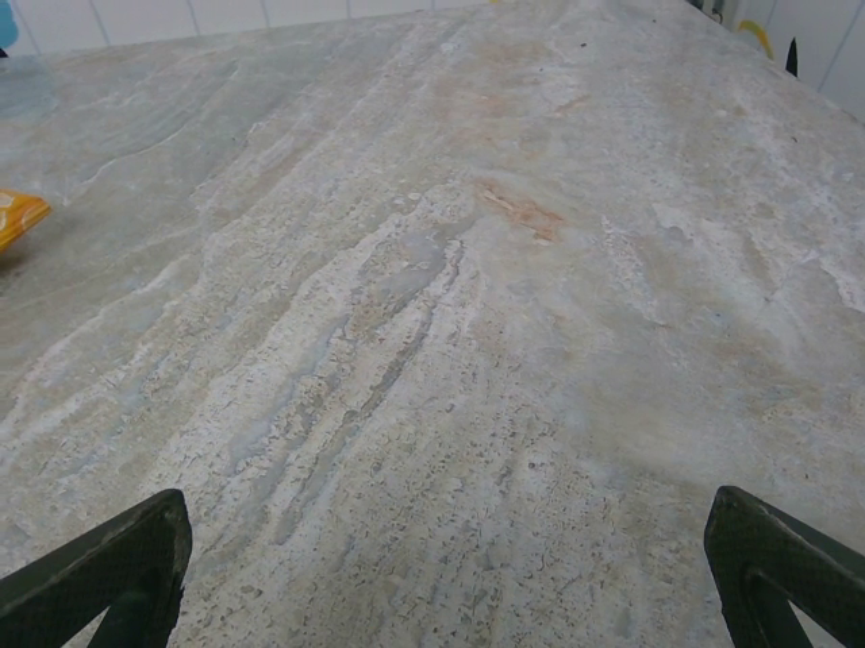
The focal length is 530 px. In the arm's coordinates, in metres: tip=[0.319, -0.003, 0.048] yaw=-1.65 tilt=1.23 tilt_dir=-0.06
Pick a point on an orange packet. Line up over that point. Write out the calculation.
Orange packet: pixel (15, 216)
Spot straight below the gripper: (460, 594)
Gap right in the image ≈ -0.180 m
Gap up in the image ≈ 0.141 m
Image right, in the arm's axes = (cos(yaw), sin(yaw)) = (cos(-1.65), sin(-1.65)) = (-0.079, -0.997)
Image up, in the arm's axes = (-sin(yaw), cos(yaw)) = (0.997, -0.079)
Move = gap right × image right + gap up × image up = -0.180 × (-0.079, -0.997) + 0.141 × (0.997, -0.079) = (0.155, 0.168) m
Target = tip + move = (0.319, -0.003) + (0.155, 0.168) = (0.474, 0.165) m
Distance to move = √(0.155² + 0.168²) = 0.229 m
Lined up already (within 0.02 m)? 0.229 ≥ 0.02, so no
